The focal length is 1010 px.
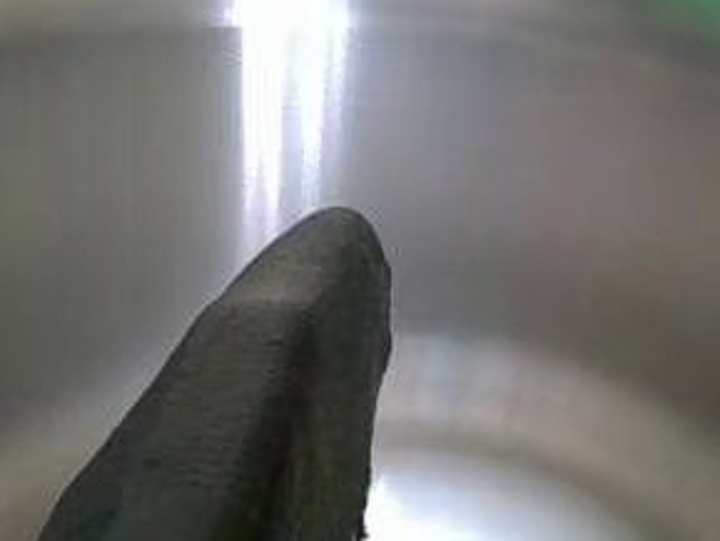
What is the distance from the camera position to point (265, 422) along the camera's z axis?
0.066 m

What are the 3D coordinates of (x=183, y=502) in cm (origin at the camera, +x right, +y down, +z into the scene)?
(-1.0, 1.3, 6.2)

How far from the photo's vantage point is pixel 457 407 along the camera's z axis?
363 mm

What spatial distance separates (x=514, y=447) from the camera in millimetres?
358

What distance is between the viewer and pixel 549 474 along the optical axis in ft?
1.159

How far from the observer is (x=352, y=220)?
99 millimetres

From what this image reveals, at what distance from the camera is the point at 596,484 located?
34.7 cm

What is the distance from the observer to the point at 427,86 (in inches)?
13.28

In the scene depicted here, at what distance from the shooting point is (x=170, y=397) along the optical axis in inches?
2.74

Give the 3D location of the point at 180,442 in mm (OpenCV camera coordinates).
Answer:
(-11, 10, 66)

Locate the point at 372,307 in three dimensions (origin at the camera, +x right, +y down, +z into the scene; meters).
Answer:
(0.001, 0.003, 0.097)

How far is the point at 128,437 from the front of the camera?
0.068m
